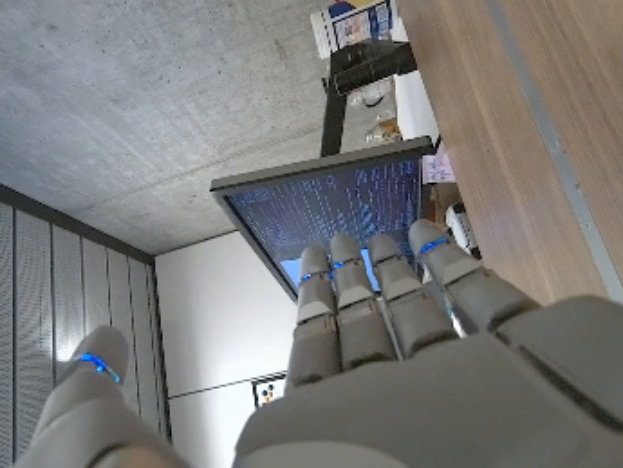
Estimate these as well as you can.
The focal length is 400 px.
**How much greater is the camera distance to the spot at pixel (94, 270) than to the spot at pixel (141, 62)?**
Compared with the spot at pixel (141, 62), the spot at pixel (94, 270) is farther from the lens by 0.73 meters.

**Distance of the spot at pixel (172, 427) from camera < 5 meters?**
Yes.

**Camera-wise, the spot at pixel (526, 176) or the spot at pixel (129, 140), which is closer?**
Of the spot at pixel (526, 176) and the spot at pixel (129, 140), nearest the camera position is the spot at pixel (526, 176).

